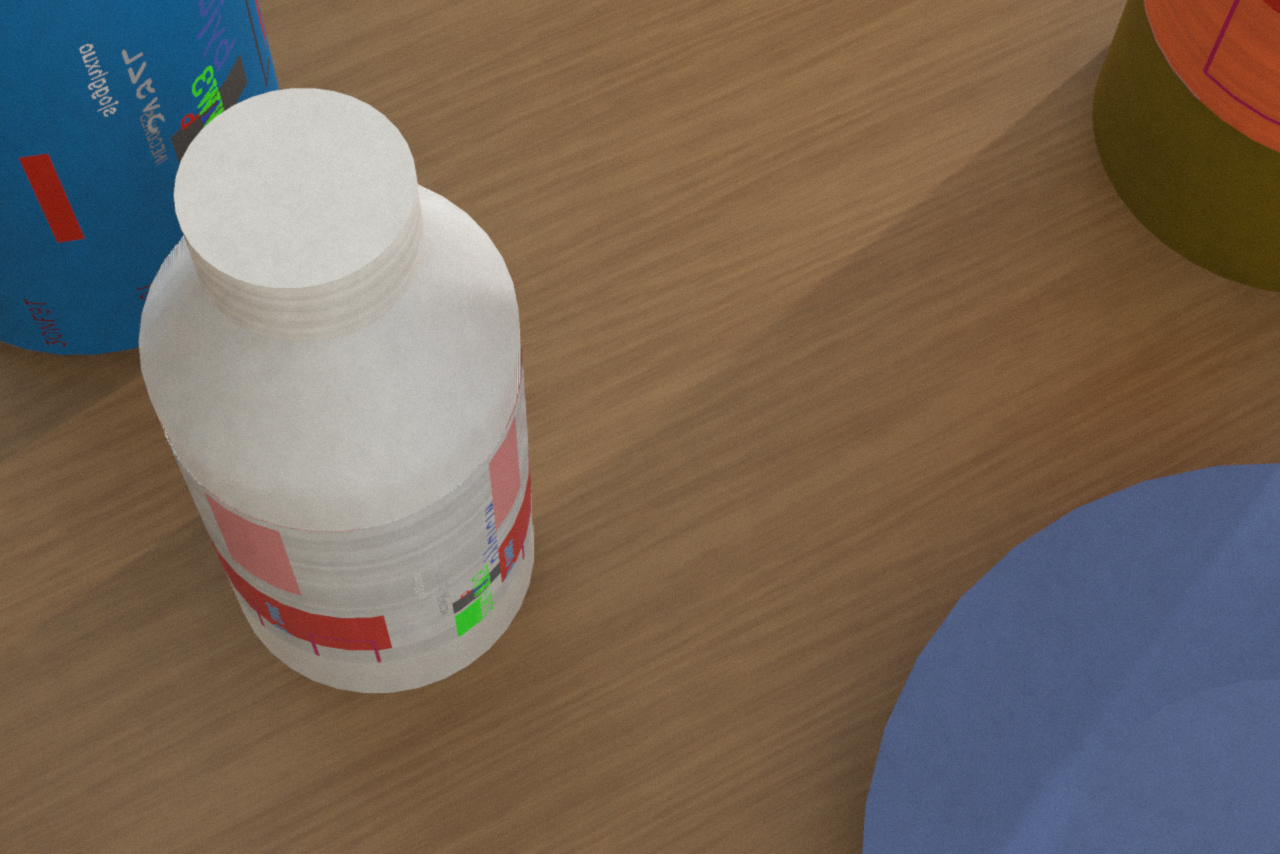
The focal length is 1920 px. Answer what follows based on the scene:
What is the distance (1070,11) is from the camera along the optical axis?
39.9 centimetres

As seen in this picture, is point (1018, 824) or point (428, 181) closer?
point (1018, 824)

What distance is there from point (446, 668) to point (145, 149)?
99 mm

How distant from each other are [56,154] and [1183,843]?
21.2 centimetres

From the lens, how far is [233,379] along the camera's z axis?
0.25 meters

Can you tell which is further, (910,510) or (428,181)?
(428,181)

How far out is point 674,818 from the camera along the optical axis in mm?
319

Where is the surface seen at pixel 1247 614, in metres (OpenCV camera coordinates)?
(0.104, 0.032, 0.328)

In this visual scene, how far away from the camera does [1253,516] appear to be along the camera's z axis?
0.33m

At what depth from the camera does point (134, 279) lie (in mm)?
334

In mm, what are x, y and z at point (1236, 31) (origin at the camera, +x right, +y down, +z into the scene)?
(100, -66, 322)

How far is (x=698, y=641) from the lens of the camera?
334 millimetres

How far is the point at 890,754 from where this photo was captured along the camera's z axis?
0.30 m

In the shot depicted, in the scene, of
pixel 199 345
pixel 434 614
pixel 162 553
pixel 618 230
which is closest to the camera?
pixel 199 345

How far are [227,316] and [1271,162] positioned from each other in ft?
0.63

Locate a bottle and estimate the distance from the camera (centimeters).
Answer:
(343, 393), 25.0 centimeters

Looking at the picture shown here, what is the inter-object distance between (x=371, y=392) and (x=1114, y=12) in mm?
215

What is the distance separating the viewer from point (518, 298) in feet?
1.20
